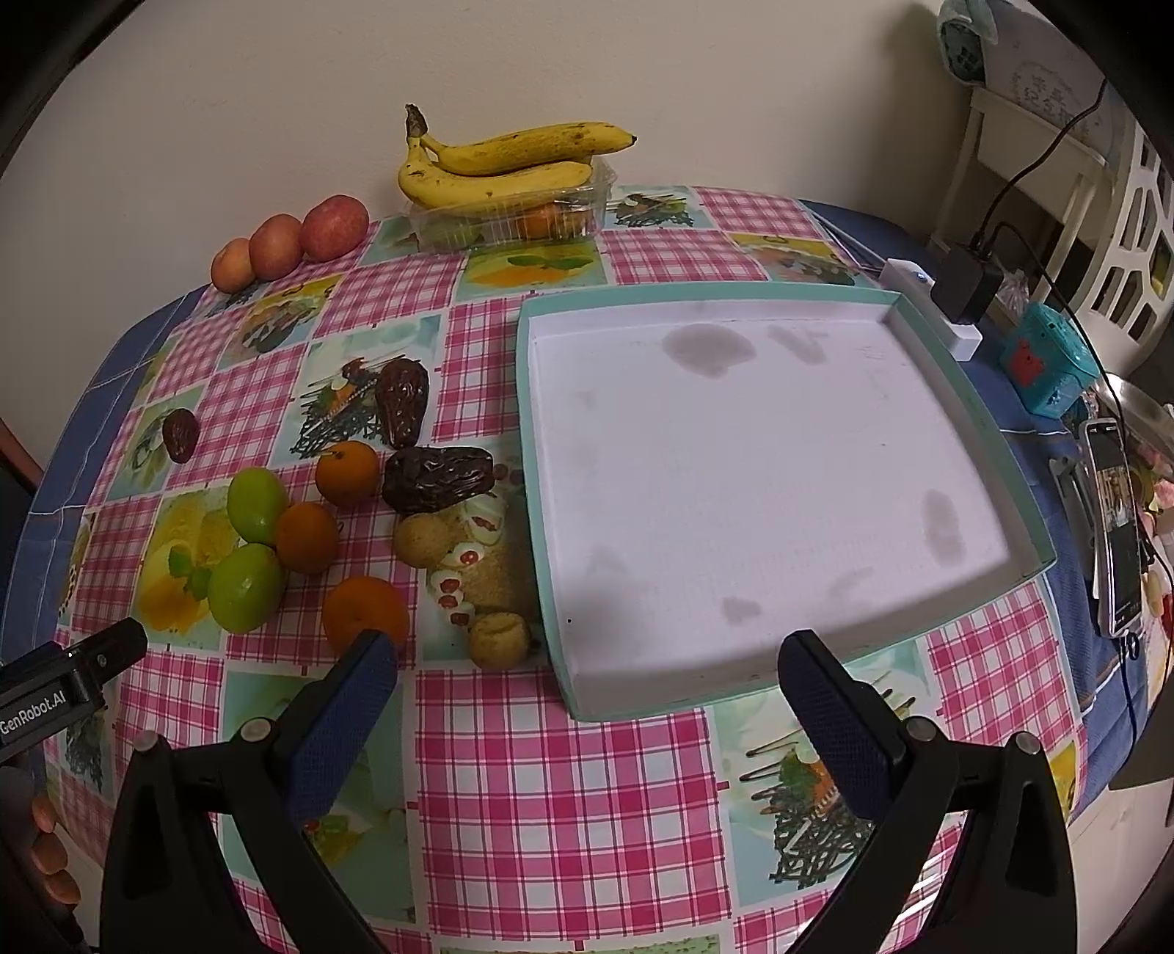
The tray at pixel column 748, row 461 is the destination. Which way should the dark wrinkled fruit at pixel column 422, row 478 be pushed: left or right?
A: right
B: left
A
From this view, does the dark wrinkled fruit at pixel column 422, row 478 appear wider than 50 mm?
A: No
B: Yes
A
